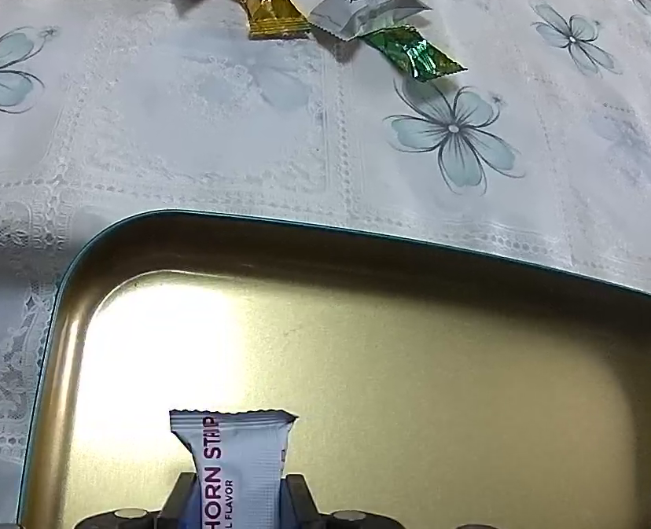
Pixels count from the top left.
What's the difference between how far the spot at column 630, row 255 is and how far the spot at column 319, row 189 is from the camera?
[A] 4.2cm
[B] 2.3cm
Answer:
[A] 4.2cm
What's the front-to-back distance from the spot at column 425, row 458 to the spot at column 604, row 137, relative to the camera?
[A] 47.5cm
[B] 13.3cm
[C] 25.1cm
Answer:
[B] 13.3cm
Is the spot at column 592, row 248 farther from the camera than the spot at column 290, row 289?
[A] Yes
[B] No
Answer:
[A] Yes
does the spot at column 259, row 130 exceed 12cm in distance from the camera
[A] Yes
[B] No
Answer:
[A] Yes
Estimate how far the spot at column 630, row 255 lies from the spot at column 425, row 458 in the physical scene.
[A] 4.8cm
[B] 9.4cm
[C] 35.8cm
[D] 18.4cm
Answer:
[D] 18.4cm
